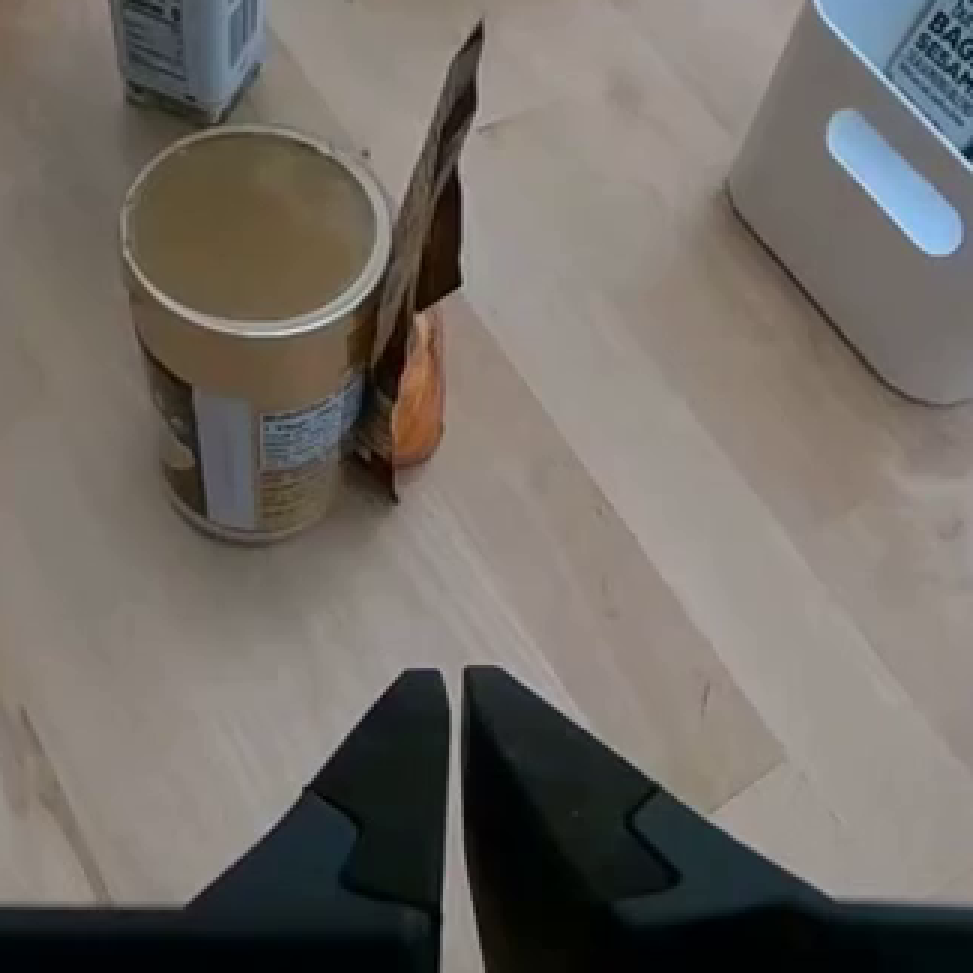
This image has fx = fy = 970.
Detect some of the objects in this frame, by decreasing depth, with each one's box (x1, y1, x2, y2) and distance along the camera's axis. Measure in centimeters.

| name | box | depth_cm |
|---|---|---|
| brown snack bag | [356, 21, 485, 500] | 20.8 |
| brown cardboard canister | [120, 126, 392, 542] | 20.7 |

